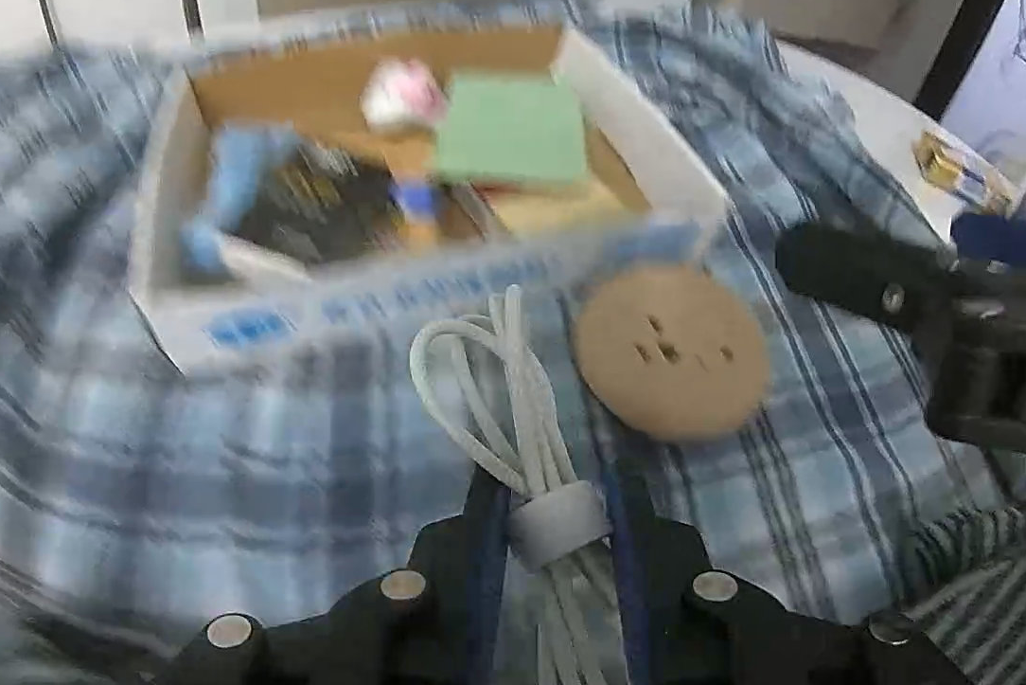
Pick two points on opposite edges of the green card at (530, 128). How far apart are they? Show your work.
Actual size ≈ 7.0 cm
Endpoints: (440, 124), (584, 131)
Apparent size = √((584 − 440)² + (131 − 124)²) = 144 px
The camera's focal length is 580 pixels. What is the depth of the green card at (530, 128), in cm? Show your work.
Distance = focal length × actual size ÷ apparent size = 580 × 7.0 ÷ 144 = 28.2 cm
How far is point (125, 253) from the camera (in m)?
0.221
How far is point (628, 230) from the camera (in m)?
0.228
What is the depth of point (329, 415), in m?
0.196
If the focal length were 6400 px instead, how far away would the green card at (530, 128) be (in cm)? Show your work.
Distance = focal length × actual size ÷ apparent size = 6400 × 7.0 ÷ 144 = 311.1 cm
